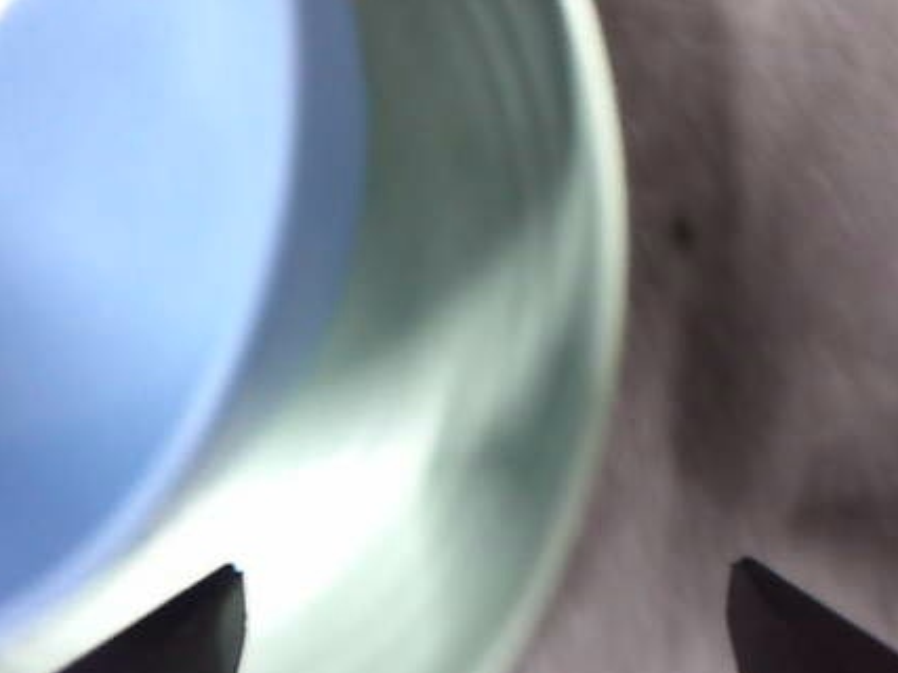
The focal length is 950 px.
Input: Tell me how much farther the gripper must advance to line up with the blue bowl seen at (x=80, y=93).
Output: 70 mm.
Input: Test item: indicate whether the blue bowl is located left or right of the gripper.
Output: Left.
